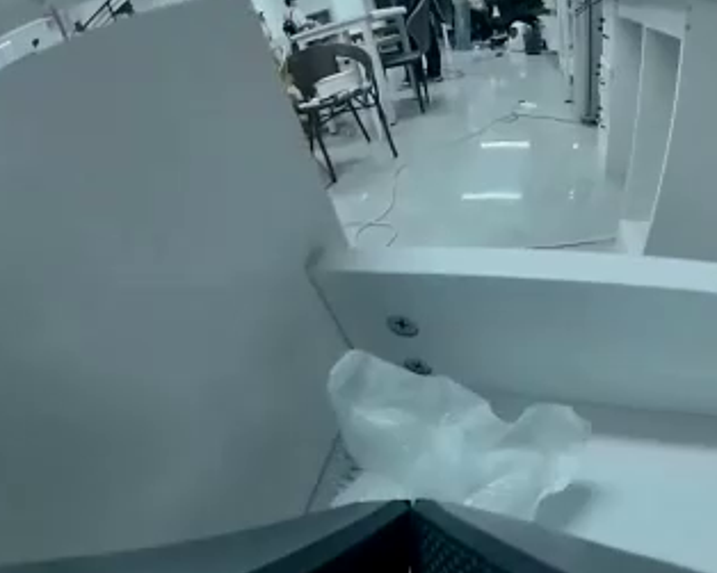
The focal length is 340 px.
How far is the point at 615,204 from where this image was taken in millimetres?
1041

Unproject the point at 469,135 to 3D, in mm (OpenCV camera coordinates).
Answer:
(607, -879, 1849)

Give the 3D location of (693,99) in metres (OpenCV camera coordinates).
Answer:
(0.535, -0.340, 0.383)

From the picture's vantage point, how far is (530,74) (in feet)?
8.76

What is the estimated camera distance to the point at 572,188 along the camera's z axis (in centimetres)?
119.2

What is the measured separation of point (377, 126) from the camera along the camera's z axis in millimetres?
2321

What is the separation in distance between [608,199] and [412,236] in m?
0.76

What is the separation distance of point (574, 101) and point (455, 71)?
1.97 m

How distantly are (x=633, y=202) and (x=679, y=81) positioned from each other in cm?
49.9

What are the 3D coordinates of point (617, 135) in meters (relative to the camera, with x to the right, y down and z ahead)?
(0.958, -0.613, 1.054)

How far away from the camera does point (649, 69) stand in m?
0.57

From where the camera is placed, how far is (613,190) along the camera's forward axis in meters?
1.10

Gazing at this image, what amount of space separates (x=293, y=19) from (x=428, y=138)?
1.35 metres

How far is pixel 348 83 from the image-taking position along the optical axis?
1766 millimetres

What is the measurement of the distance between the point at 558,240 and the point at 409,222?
0.56 metres

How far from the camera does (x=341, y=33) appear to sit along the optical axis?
204.2cm

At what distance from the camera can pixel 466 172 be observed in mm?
1508

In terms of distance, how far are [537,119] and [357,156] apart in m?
1.10
